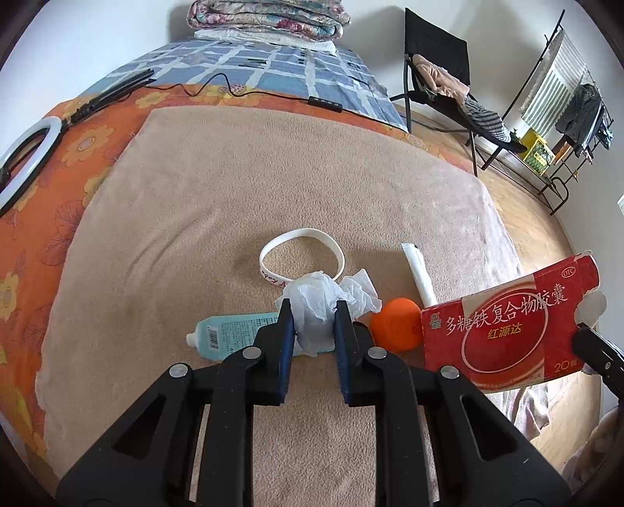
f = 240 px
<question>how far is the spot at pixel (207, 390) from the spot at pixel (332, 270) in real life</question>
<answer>~0.156 metres</answer>
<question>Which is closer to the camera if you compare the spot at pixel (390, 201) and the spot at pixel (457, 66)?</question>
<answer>The spot at pixel (390, 201).</answer>
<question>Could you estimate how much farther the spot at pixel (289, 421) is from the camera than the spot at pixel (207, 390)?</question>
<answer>It's 0.071 metres farther away.</answer>
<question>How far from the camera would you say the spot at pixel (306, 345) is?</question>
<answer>0.108 metres.</answer>
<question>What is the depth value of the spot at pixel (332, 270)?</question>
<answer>About 0.208 metres from the camera.</answer>
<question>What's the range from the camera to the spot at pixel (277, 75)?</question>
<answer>It's about 0.514 metres away.</answer>
